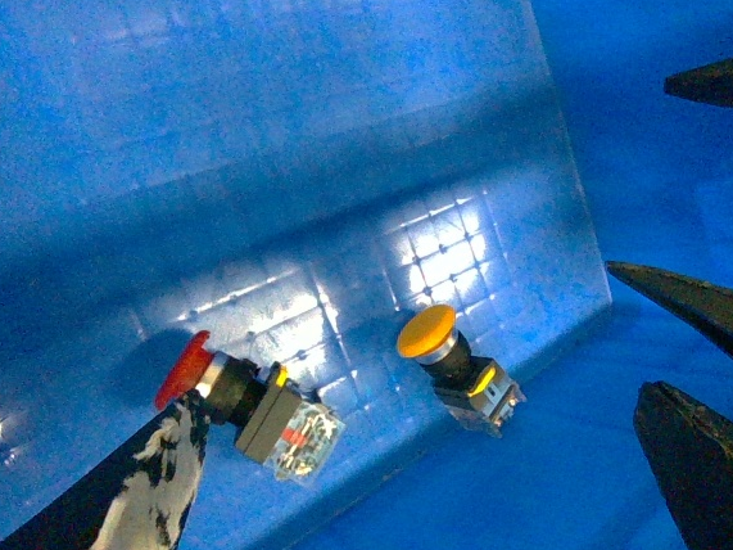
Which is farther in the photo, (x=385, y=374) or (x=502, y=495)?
(x=385, y=374)

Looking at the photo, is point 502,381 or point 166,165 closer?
point 166,165

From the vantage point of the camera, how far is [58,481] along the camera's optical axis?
0.705 ft

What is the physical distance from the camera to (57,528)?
2.58 inches

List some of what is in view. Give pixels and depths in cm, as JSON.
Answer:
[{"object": "red button", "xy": [249, 404], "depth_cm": 21.9}]

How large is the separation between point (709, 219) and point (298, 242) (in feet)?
0.814

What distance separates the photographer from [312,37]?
0.276m

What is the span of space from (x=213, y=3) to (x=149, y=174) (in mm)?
88

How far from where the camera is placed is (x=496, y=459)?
27.6 cm

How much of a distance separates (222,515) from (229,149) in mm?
175

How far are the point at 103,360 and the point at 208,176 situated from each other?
0.095 metres

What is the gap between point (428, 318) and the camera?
28.8 cm

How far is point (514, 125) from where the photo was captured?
1.132ft

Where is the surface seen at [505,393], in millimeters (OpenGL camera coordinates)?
(78, -67, -289)

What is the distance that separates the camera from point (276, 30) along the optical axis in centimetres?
26.7

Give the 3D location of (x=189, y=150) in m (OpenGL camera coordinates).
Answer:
(-0.082, 0.057, -0.246)

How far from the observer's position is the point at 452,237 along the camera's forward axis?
0.320 metres

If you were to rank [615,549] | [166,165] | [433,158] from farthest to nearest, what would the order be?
[433,158], [166,165], [615,549]
